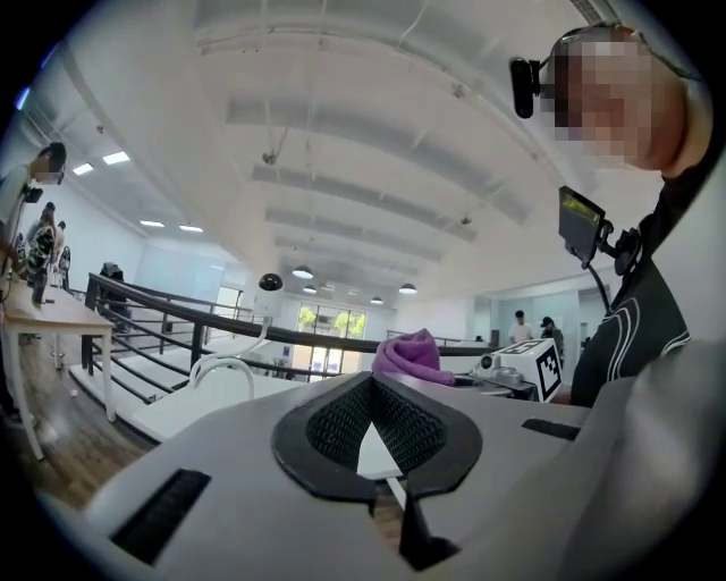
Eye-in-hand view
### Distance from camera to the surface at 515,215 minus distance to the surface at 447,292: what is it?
approx. -2.54 meters

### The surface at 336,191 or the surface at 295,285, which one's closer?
the surface at 336,191

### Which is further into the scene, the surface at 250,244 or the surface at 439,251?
the surface at 439,251

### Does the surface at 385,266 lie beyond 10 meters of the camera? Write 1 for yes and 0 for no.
0

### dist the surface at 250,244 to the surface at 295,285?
approx. 3.06 meters

